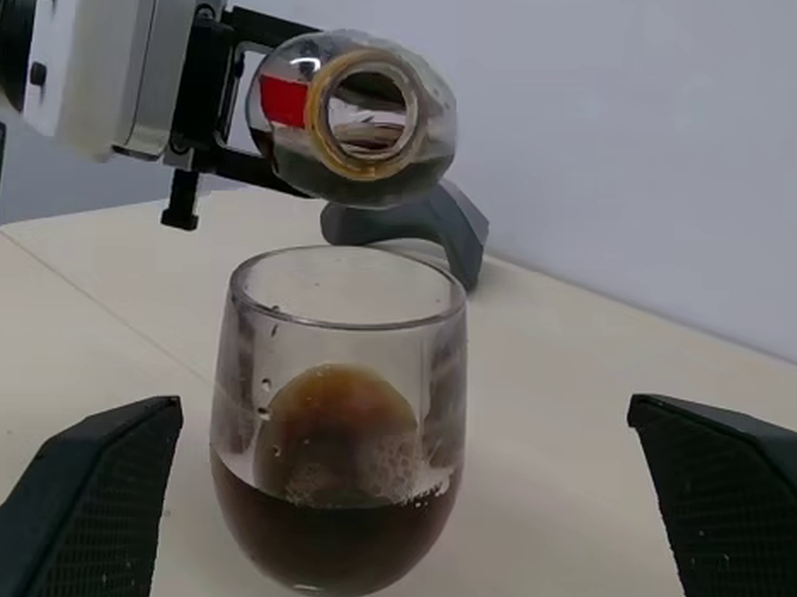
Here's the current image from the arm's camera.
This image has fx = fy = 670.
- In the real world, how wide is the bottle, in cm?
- 5.8cm
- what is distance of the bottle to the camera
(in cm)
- 16.8cm
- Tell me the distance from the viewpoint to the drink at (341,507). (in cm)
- 16.4cm
